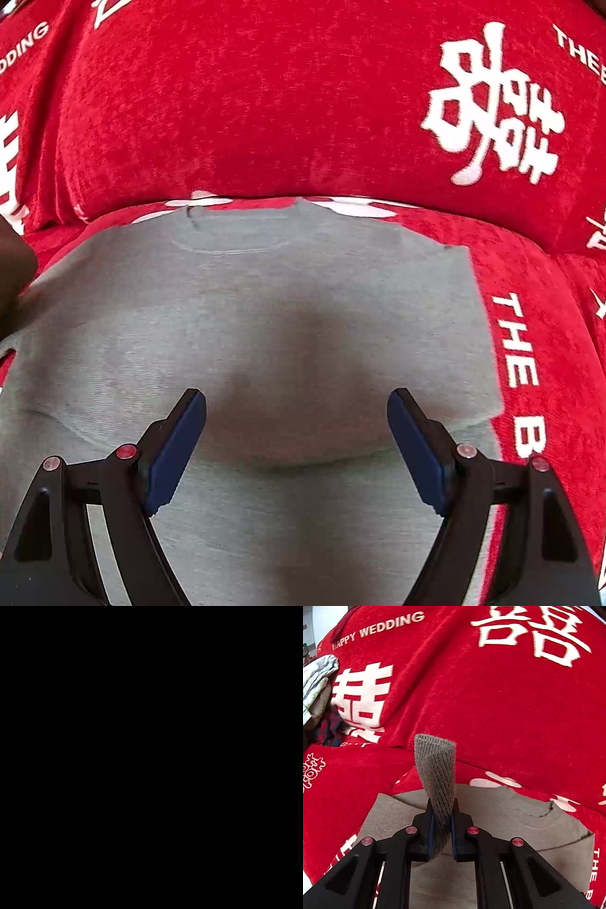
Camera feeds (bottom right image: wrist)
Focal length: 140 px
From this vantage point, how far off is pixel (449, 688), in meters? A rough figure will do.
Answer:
Somewhere near 0.28 meters.
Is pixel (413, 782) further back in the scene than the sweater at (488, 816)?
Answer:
yep
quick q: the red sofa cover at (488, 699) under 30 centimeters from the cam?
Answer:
yep
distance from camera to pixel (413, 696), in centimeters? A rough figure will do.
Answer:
Depth: 33 centimeters.
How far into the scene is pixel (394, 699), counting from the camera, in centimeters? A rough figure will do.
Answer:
33 centimeters, roughly.
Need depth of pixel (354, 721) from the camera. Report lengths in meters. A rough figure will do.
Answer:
Maybe 0.42 meters.
